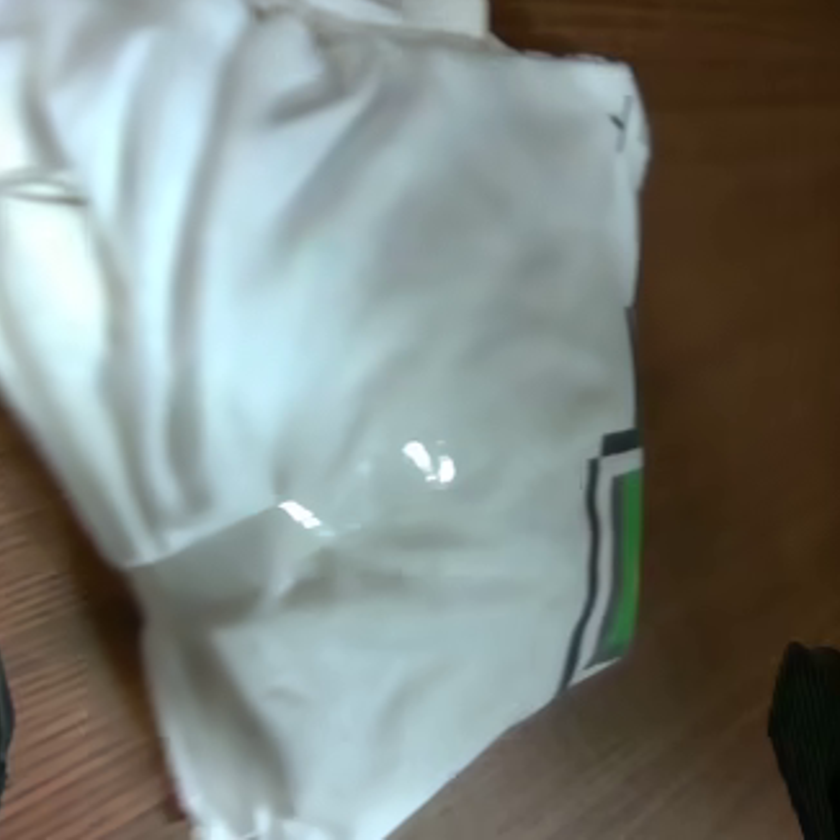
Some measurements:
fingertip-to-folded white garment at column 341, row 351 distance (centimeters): 7.5
